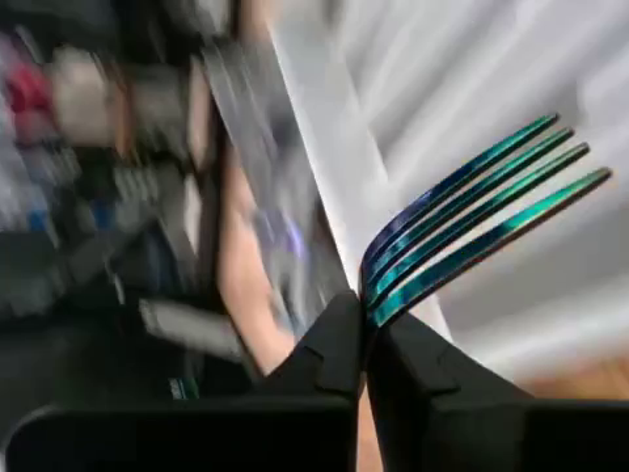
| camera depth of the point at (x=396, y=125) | 11.8 in |
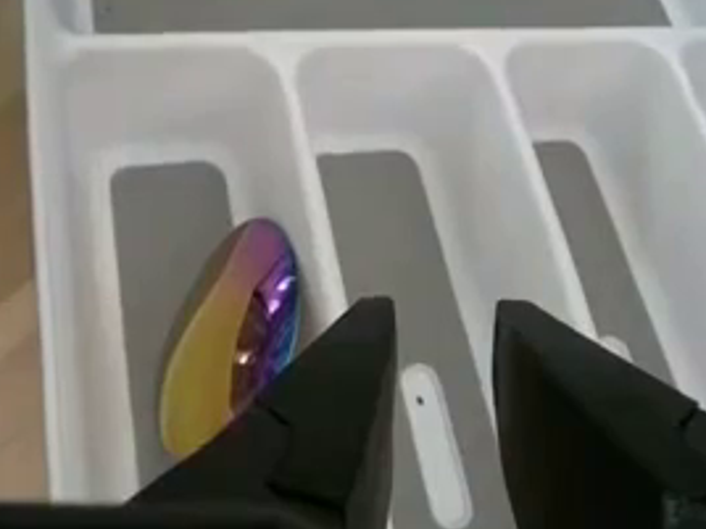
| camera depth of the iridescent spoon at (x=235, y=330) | 8.0 in |
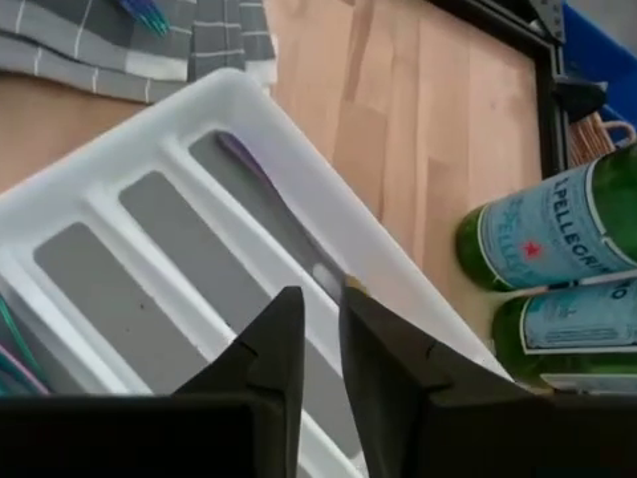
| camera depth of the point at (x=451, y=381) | 2.5 in |
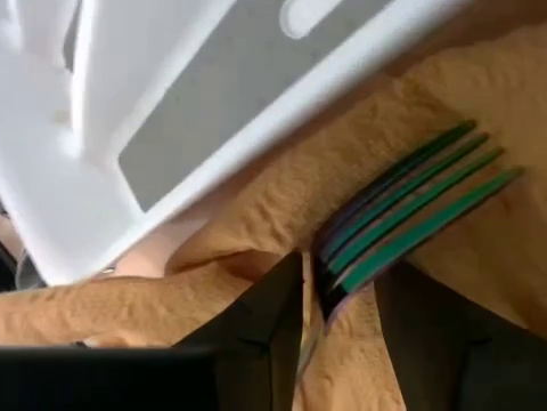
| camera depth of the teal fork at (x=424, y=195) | 3.5 in |
